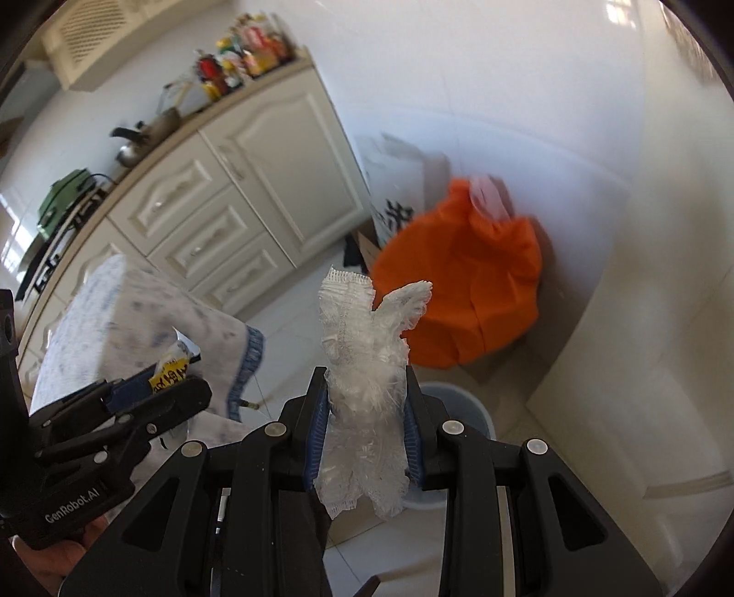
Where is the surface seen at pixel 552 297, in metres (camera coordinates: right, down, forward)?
(0.411, -0.008, 0.508)

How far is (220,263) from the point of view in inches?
36.90

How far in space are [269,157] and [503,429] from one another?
1.062m

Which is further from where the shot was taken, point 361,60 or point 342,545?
point 342,545

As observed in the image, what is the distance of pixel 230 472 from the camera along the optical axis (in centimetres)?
6.2

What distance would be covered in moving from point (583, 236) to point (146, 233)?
3.699 ft

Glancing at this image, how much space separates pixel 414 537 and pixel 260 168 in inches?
46.25

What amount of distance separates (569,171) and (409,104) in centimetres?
37.2

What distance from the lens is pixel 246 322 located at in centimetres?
114.4

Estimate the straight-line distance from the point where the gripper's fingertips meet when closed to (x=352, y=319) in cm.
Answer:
2.8

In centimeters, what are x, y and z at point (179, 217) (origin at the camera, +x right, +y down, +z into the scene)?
(-58.6, -26.9, 75.4)

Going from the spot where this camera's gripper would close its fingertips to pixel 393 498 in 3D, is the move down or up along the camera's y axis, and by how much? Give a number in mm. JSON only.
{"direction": "down", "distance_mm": 43}

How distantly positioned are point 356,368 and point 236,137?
87.3cm

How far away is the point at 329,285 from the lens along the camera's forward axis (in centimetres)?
14.5

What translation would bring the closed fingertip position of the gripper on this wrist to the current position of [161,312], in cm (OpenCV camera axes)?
(-23.7, -2.3, 14.7)

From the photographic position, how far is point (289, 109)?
725 millimetres

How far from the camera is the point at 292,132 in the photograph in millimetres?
784

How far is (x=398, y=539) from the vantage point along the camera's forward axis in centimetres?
54.7

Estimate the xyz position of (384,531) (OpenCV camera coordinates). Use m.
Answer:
(0.063, 0.613, 0.573)

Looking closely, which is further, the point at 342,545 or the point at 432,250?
the point at 342,545

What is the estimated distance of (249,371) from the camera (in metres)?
0.411

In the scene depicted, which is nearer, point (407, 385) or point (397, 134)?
point (407, 385)

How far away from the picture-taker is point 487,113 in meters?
0.361

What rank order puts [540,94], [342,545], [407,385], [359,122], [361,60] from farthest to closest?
1. [359,122]
2. [342,545]
3. [361,60]
4. [540,94]
5. [407,385]

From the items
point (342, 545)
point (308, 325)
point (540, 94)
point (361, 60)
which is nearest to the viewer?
point (540, 94)

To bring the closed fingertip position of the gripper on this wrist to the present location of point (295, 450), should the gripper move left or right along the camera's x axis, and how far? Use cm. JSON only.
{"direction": "left", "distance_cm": 1.9}

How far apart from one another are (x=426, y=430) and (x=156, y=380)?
15.0 centimetres
